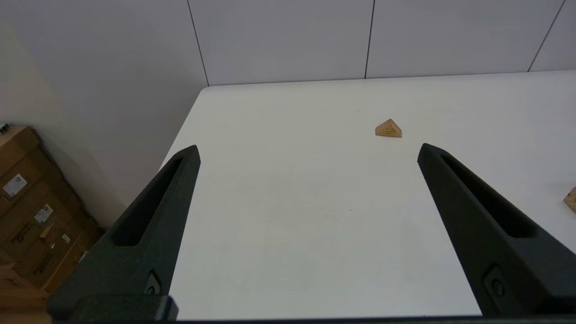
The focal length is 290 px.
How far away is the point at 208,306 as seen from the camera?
316mm

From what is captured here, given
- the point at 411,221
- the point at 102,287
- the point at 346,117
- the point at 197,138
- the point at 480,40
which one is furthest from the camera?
the point at 480,40

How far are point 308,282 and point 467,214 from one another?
276mm

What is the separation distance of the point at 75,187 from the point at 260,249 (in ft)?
3.353

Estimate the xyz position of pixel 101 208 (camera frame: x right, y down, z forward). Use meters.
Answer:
(-0.752, 0.166, 1.133)

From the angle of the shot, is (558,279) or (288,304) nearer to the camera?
(558,279)

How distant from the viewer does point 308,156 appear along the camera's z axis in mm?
506

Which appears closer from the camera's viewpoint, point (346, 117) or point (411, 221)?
point (411, 221)

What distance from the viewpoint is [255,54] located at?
0.679 meters

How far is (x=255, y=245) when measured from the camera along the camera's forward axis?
1.226ft

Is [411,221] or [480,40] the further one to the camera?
[480,40]

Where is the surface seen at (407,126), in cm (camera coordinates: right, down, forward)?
(22.4, -7.7, 56.3)

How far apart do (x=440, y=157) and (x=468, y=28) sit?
70.2cm

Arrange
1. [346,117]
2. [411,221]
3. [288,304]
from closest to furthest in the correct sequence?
[288,304] < [411,221] < [346,117]

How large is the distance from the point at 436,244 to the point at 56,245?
120.9 cm

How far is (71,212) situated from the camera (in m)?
1.065

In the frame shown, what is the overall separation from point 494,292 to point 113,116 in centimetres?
93.4

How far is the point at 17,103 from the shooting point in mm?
795

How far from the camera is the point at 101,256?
0.225 ft

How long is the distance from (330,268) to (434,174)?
0.869ft

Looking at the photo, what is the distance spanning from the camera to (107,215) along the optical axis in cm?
116.7

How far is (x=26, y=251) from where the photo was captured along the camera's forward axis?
0.897m

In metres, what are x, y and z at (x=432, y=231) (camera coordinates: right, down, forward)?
(0.184, 0.087, 0.380)
